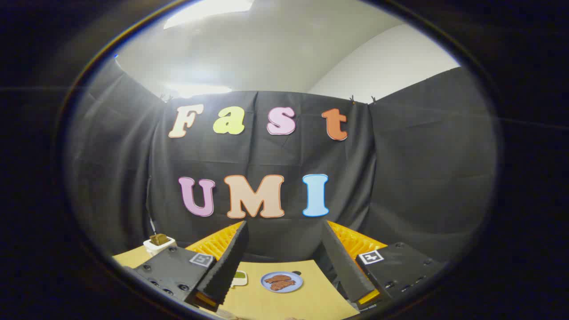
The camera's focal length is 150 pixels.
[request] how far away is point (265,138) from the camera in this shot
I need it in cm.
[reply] About 89.5 cm from the camera.
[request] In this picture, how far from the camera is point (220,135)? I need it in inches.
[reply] It's roughly 34.9 in from the lens.
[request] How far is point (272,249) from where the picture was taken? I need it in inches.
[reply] Close to 31.0 in.
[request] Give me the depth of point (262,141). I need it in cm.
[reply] About 89.2 cm.
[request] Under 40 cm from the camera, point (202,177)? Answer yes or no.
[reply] no
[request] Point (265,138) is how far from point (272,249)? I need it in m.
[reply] About 0.825 m.
